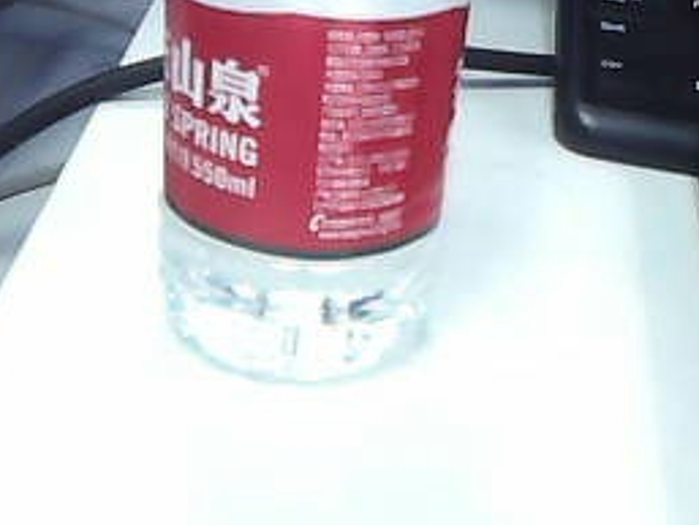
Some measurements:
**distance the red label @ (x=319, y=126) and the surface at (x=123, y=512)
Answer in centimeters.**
Looks like 8.0 centimeters.

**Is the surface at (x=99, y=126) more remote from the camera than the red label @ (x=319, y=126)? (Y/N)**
Y

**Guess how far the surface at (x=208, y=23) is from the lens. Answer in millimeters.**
Close to 239 millimeters.

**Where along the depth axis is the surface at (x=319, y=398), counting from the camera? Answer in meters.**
Its depth is about 0.268 meters.

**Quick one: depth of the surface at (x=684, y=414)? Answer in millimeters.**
Roughly 271 millimeters from the viewpoint.

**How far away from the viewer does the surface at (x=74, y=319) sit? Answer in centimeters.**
About 28.6 centimeters.

